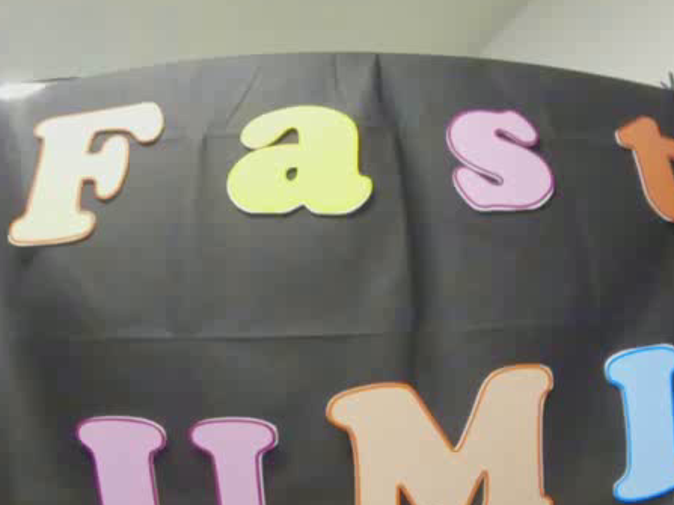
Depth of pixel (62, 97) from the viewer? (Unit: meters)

About 1.032 m

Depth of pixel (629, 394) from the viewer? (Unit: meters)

About 0.684 m

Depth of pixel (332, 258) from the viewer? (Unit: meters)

About 0.790 m

